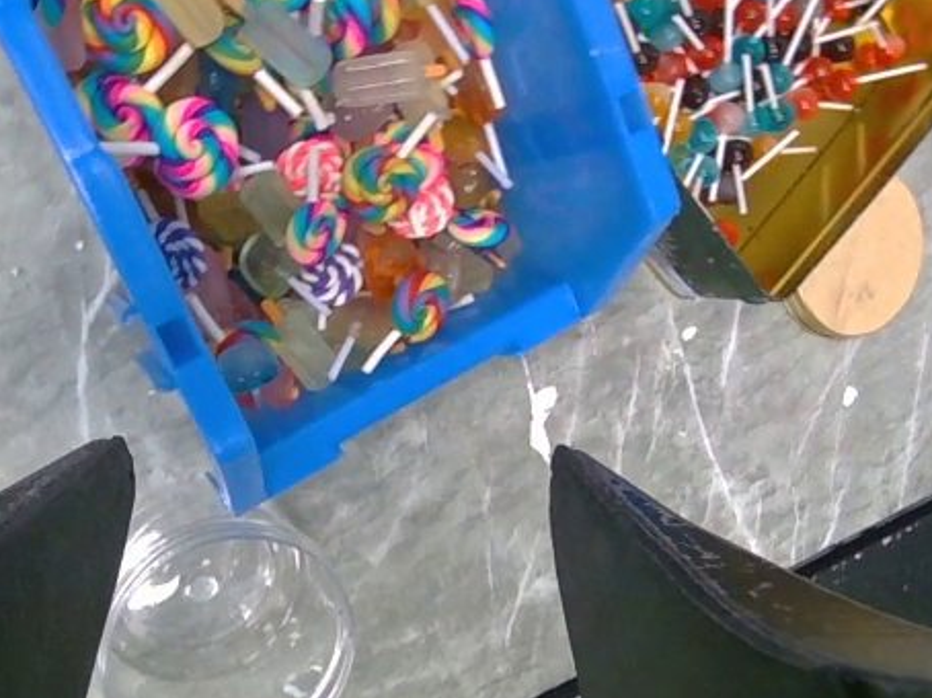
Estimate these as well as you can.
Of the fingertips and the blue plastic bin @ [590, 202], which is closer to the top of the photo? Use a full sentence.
The blue plastic bin @ [590, 202] is nearer the top of the photo than the fingertips.
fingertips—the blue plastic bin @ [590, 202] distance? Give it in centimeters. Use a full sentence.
The distance separating the blue plastic bin from the fingertips is 16.3 centimeters.
